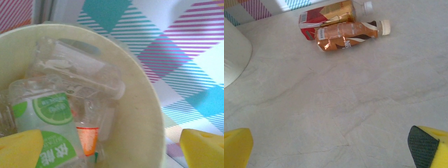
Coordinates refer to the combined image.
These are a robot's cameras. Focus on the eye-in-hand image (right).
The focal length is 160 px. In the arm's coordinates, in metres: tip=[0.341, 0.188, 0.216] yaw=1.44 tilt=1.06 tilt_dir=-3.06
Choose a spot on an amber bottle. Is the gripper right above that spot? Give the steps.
Amber bottle: at (347, 35)
Going straight down, the gripper lands at: (375, 159)
Gap right in the image ≈ -0.014 m
Gap up in the image ≈ 0.234 m
Image right, in the arm's axes = (cos(yaw), sin(yaw)) = (cos(1.44), sin(1.44)) = (0.130, 0.991)
Image up, in the arm's axes = (-sin(yaw), cos(yaw)) = (-0.991, 0.130)
Move = gap right · image right + gap up · image up = -0.014 · (0.130, 0.991) + 0.234 · (-0.991, 0.130) = (-0.234, 0.017) m
Target = tip + move = (0.341, 0.188) + (-0.234, 0.017) = (0.107, 0.205) m
Distance to move = √((-0.234)² + 0.017²) = 0.235 m
Lined up (within 0.02 m)? 0.235 ≥ 0.02, so no
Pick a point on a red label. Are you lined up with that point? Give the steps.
Red label: at (329, 16)
Going straight down, the gripper lands at: (375, 159)
Gap right in the image ≈ -0.048 m
Gap up in the image ≈ 0.298 m
Image right, in the arm's axes = (cos(yaw), sin(yaw)) = (cos(1.44), sin(1.44)) = (0.130, 0.991)
Image up, in the arm's axes = (-sin(yaw), cos(yaw)) = (-0.991, 0.130)
Move = gap right · image right + gap up · image up = -0.048 · (0.130, 0.991) + 0.298 · (-0.991, 0.130) = (-0.302, -0.009) m
Target = tip + move = (0.341, 0.188) + (-0.302, -0.009) = (0.039, 0.179) m
Distance to move = √((-0.302)² + (-0.009)²) = 0.302 m
Lined up (within 0.02 m)? 0.302 ≥ 0.02, so no
